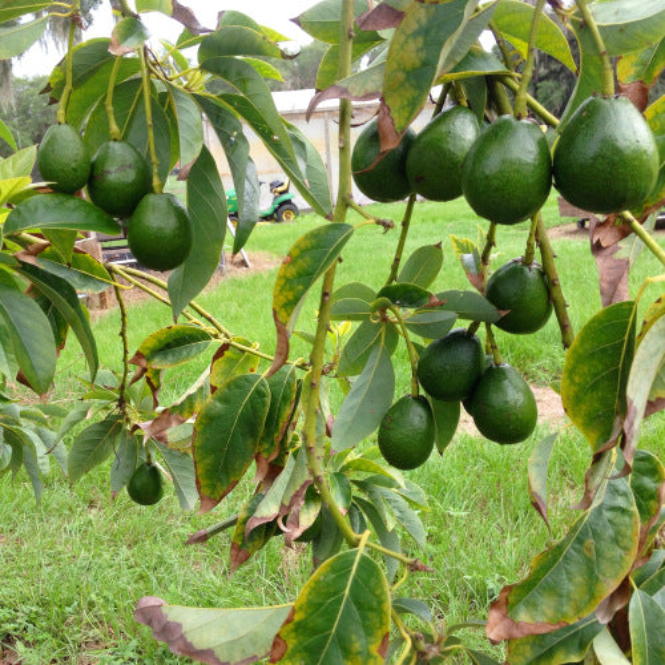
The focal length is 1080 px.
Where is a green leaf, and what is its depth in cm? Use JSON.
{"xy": [202, 233], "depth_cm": 114.5}
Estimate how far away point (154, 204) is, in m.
1.024
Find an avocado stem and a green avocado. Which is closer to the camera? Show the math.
Avocado stem: pixel (553, 283), depth ≈ 104.4 cm
Green avocado: pixel (605, 157), depth ≈ 85.2 cm
Compare the depths: 85.2 < 104.4
Closer to the camera: green avocado
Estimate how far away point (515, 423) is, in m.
1.074
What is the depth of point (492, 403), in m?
1.074
